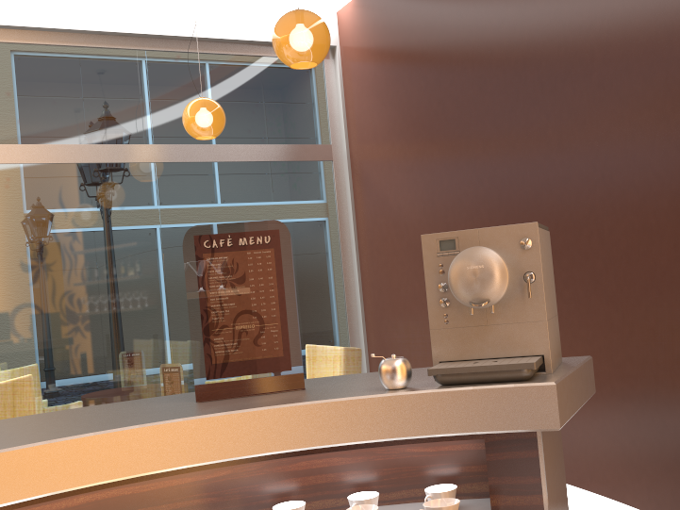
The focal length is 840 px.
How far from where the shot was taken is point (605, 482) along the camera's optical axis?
14.5 feet

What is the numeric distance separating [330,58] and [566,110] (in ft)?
10.9

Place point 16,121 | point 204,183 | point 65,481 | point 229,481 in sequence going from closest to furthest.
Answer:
point 65,481, point 229,481, point 16,121, point 204,183

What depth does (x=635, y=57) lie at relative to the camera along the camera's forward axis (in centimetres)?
387

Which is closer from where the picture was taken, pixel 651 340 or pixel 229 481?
pixel 229 481

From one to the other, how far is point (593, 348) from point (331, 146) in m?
3.57

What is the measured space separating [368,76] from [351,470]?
17.7ft

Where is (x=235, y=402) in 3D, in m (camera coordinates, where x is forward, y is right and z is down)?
(1.89, -0.24, 0.33)

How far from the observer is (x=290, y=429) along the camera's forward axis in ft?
5.76

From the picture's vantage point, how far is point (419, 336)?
6432 mm

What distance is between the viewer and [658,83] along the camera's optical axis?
3.69 m

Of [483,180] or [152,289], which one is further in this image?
[152,289]

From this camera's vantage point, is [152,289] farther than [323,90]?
No

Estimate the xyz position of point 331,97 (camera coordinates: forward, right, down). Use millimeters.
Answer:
(7402, -72, -1386)

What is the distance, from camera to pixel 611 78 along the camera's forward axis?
4.09 m

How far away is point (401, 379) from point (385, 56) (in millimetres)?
5191

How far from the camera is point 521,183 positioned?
16.6 ft

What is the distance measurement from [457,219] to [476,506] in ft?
13.4

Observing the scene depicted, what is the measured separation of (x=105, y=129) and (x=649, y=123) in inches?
168

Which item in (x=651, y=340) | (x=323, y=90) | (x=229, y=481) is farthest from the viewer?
(x=323, y=90)

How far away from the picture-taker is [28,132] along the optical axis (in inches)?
250

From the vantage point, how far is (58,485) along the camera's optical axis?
1571mm

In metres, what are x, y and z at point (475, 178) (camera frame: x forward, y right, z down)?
(5.56, 0.91, -0.51)
